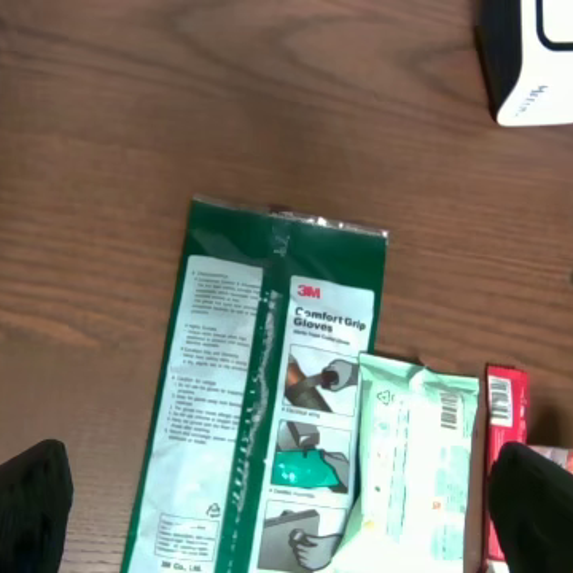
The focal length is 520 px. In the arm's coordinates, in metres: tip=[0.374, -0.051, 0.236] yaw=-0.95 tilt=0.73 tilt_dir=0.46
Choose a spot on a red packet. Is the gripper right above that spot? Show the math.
Red packet: pixel (506, 381)
Spot straight below the gripper: (217, 438)
Gap right in the image: about 0.198 m
Gap up in the image: about 0.039 m
Image right, in the arm's axes = (cos(yaw), sin(yaw)) = (cos(-0.95), sin(-0.95)) = (0.582, -0.813)
Image up, in the arm's axes = (-sin(yaw), cos(yaw)) = (0.813, 0.582)
Move = gap right * image right + gap up * image up = 0.198 * (0.582, -0.813) + 0.039 * (0.813, 0.582) = (0.147, -0.138) m
Target = tip + move = (0.374, -0.051) + (0.147, -0.138) = (0.521, -0.189) m
Length of the move = sqrt(0.147^2 + (-0.138)^2) = 0.202 m
Lined up (within 0.02 m)? 0.202 >= 0.02, so no
